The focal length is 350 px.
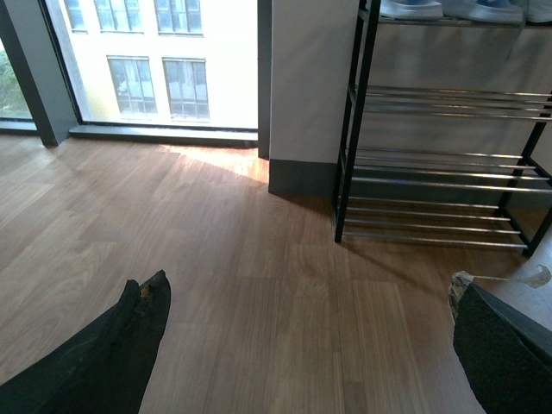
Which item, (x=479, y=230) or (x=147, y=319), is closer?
(x=147, y=319)

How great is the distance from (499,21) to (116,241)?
988 millimetres

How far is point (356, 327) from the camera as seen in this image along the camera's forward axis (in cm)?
68.6

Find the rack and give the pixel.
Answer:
[440, 172]

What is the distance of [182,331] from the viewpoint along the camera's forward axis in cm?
67.9

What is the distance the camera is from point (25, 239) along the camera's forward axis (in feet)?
2.953

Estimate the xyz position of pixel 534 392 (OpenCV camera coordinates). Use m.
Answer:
(0.052, 0.037, 0.069)

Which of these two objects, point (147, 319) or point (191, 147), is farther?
point (191, 147)

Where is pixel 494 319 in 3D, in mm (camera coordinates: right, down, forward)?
(51, 25, 79)

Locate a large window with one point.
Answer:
[156, 60]

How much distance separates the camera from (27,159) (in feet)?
4.200

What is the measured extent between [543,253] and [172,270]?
937mm

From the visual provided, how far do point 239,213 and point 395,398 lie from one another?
0.618 m

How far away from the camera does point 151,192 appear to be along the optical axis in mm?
1108

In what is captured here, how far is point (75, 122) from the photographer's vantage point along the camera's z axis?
1480 mm

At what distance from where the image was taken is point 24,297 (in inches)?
29.08

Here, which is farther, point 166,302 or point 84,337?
point 166,302

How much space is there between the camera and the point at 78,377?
0.201ft

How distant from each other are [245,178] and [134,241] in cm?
44.7
